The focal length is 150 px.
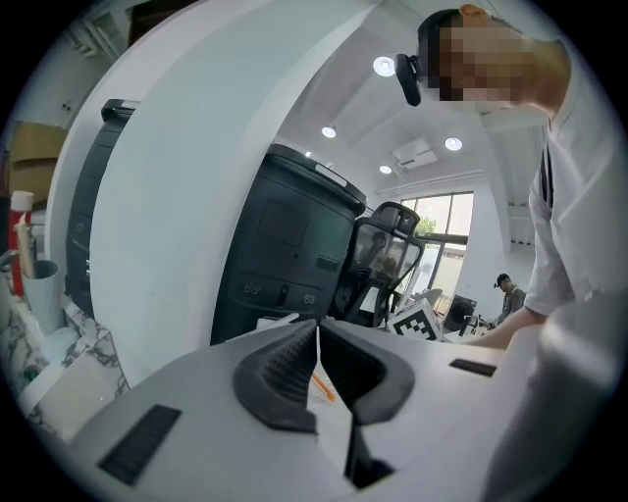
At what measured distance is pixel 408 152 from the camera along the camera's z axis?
13.680ft

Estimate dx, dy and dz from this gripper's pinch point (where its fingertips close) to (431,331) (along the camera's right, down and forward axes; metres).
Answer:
(0.164, 0.069, 0.057)

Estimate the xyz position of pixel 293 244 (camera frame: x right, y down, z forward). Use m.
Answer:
(-0.069, -0.015, 0.502)

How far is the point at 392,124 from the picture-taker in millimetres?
3454

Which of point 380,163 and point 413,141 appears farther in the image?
point 380,163

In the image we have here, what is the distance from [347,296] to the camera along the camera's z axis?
2.951 ft

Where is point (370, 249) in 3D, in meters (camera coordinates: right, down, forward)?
(0.323, 0.004, 0.819)

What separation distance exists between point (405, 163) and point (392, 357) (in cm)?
653.5

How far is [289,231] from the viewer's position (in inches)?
19.28

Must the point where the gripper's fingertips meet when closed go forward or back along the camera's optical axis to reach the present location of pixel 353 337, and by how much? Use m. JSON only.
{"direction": "back", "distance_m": 0.031}

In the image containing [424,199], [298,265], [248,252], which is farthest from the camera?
[424,199]

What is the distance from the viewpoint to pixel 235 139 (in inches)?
5.82

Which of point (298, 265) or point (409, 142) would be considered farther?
point (409, 142)

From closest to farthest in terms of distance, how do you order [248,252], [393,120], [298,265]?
[248,252], [298,265], [393,120]

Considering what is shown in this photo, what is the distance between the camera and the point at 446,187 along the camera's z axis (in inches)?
157.57

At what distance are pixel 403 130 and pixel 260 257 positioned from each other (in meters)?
5.673

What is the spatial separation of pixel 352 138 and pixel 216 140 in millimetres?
6266

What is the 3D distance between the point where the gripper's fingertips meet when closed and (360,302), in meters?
0.809

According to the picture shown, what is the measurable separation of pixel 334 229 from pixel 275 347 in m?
0.525

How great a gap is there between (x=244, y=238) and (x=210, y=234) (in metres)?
0.239

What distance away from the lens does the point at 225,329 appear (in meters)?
0.436

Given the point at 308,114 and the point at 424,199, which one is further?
the point at 424,199

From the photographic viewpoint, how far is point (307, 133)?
15.550 ft

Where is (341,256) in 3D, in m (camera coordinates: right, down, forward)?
(0.119, 0.032, 0.621)

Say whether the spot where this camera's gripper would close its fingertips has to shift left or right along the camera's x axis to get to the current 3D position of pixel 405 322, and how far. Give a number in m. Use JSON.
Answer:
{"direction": "right", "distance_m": 0.129}

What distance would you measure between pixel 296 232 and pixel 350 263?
0.473m

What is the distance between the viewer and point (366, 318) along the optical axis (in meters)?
0.838
